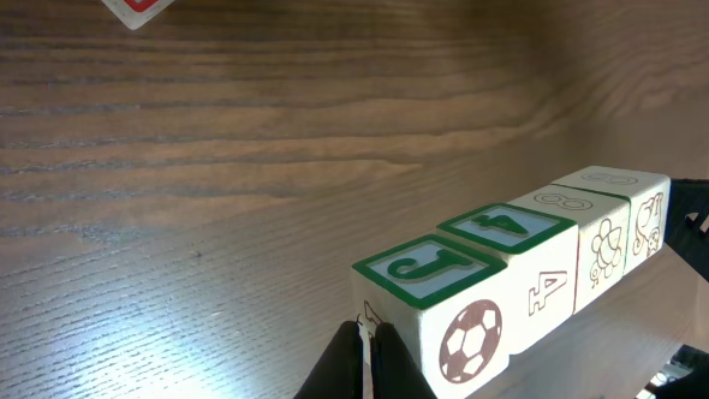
Prompt: Is pixel (182, 154) nearer the camera than pixel (597, 345), or is it the reverse?
Response: Pixel (182, 154).

Prompt: What's the range from the camera to pixel (653, 129)?
Response: Approximately 499 mm.

Prompt: What depth would a depth sensor at the camera report for pixel (373, 297)?
Response: Approximately 96 mm.

Prompt: Compute the depth of pixel (121, 176) in camera coordinates.
Response: Approximately 188 mm.

Prompt: How far do you reckon pixel (653, 129) is from pixel (167, 335)?
Response: Approximately 597 mm.

